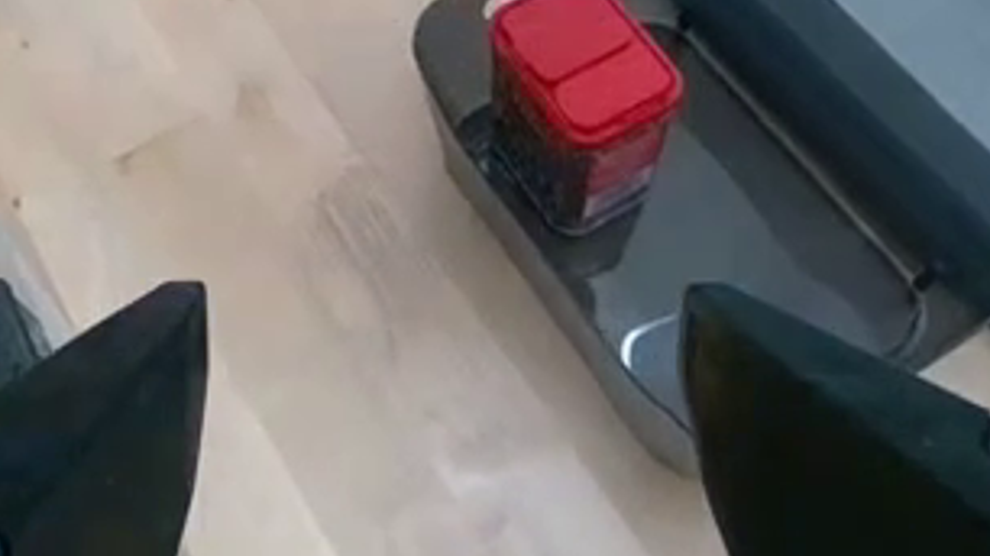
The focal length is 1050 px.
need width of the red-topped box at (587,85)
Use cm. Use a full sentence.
The width across the red-topped box at (587,85) works out to 7.0 centimeters.
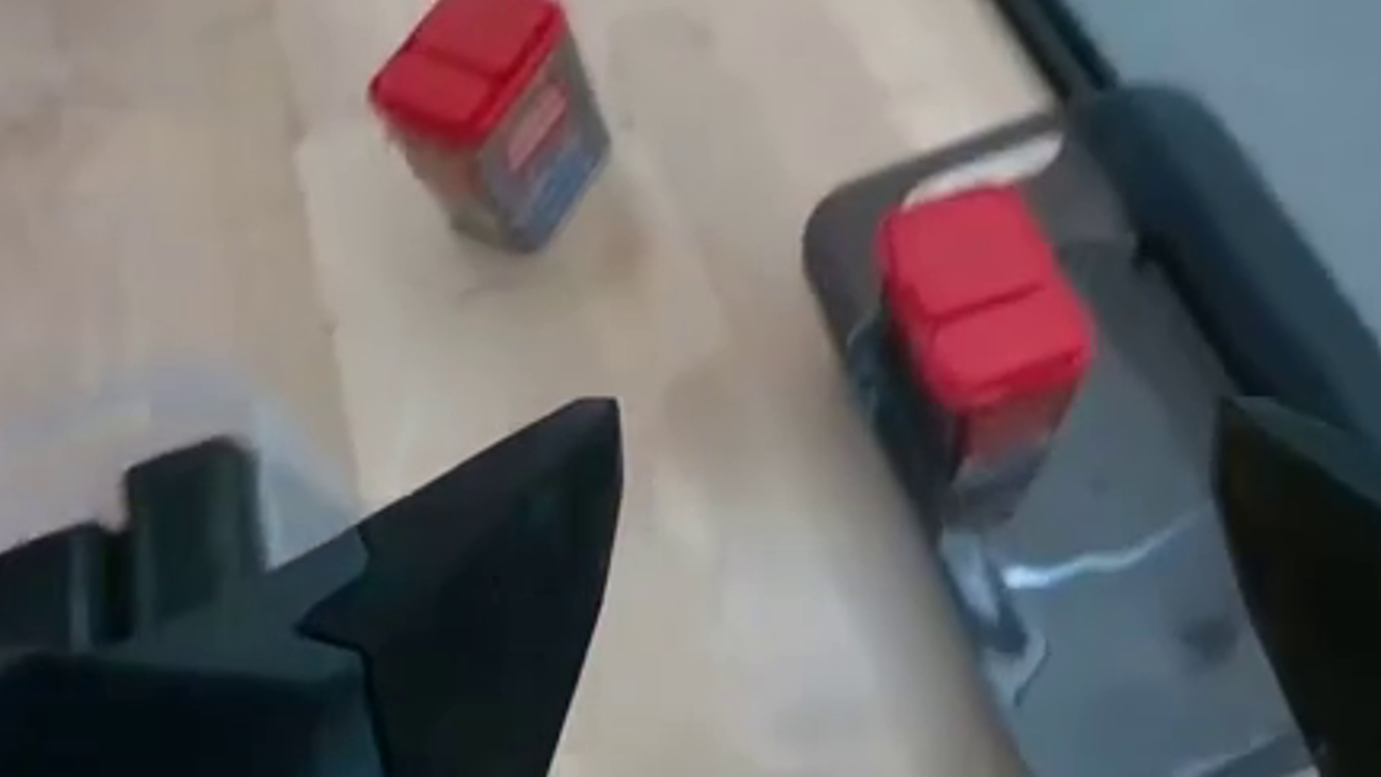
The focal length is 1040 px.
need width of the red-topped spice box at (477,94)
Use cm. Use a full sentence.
The width across the red-topped spice box at (477,94) works out to 8.2 centimeters.
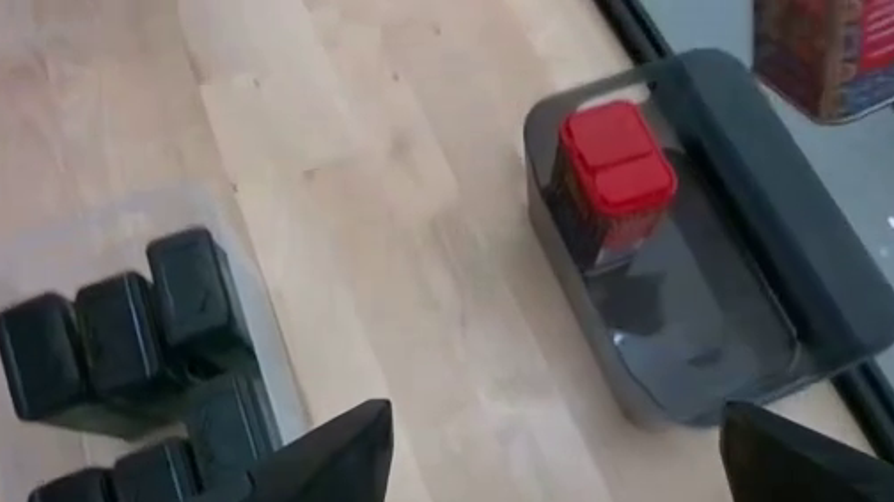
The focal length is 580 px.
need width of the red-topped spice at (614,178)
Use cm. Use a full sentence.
The width across the red-topped spice at (614,178) works out to 5.7 centimeters.
